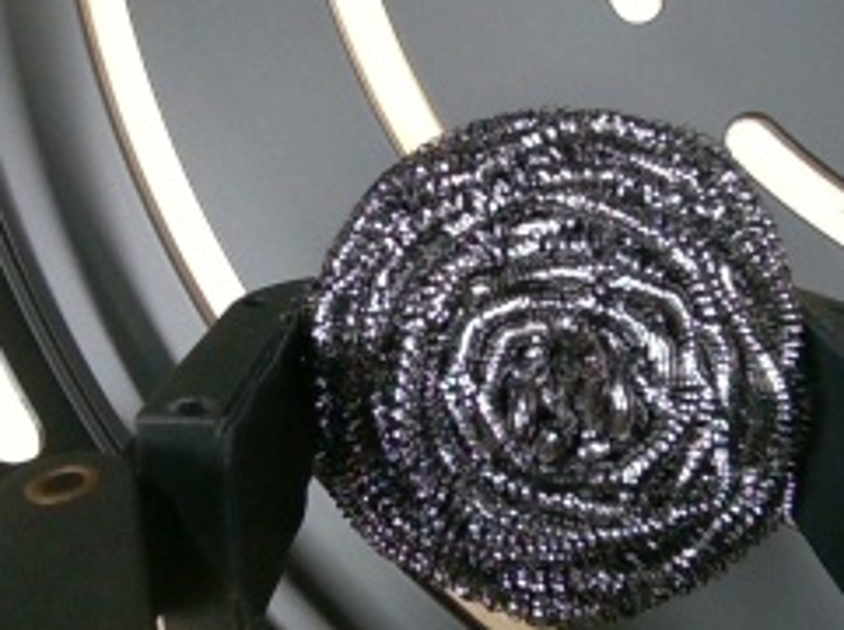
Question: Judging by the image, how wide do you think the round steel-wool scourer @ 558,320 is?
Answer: 45 mm

